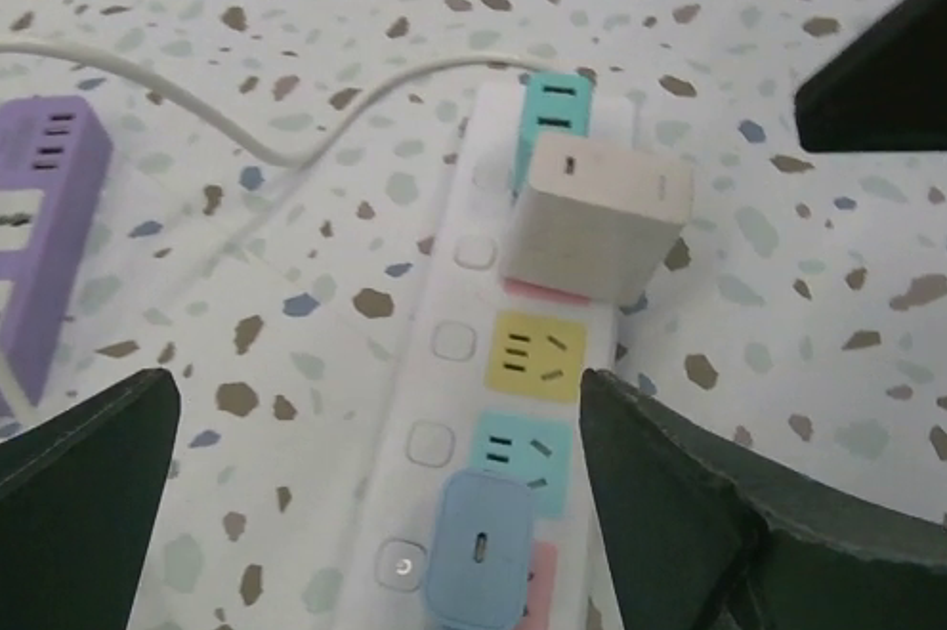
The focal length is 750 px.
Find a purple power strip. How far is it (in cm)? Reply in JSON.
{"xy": [29, 199], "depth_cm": 33.4}
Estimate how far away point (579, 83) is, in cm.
29.4
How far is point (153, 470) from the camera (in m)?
0.13
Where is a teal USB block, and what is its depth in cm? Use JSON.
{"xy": [474, 587], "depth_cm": 19.5}
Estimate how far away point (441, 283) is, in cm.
29.9
